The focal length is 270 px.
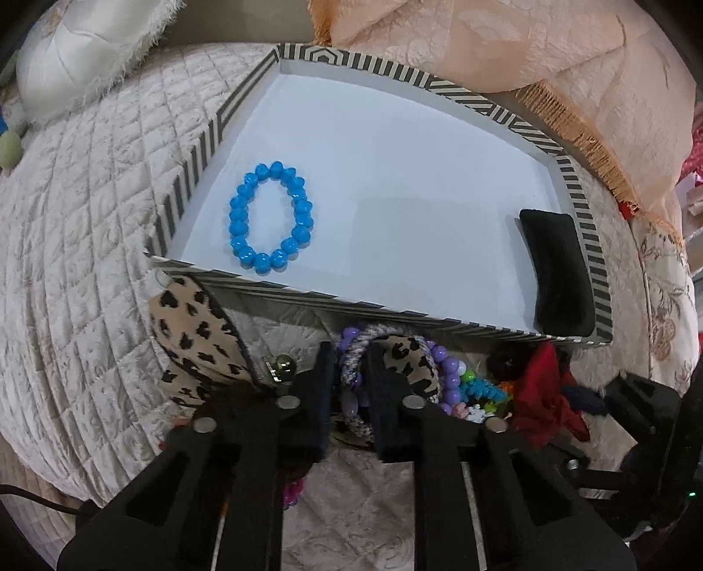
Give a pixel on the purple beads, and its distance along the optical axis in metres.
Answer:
(446,365), 0.132 metres

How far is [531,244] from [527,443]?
0.597 feet

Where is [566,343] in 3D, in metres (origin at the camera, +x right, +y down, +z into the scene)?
(0.144, 0.036, 0.134)

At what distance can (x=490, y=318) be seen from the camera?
161mm

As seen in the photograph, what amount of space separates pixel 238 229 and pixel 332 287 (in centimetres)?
6.1

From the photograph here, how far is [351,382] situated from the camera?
0.363 ft

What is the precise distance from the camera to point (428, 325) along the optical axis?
0.427 ft

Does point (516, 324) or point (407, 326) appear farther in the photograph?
point (516, 324)

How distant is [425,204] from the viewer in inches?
6.92

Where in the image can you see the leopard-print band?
(411, 358)

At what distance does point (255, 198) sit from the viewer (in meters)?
0.15

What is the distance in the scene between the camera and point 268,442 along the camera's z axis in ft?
0.20

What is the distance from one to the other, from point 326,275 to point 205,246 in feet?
0.24

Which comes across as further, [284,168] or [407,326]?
[284,168]

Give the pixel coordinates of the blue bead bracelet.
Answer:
[270, 215]

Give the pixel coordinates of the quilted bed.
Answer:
(88,219)

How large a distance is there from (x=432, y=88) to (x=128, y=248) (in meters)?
0.29

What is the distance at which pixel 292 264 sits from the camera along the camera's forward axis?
146 mm

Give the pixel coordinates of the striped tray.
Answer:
(600, 246)

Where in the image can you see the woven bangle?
(352, 352)

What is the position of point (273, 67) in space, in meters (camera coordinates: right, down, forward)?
(-0.067, -0.200, 0.179)

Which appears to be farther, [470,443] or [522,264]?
[522,264]

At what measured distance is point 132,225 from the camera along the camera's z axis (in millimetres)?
137
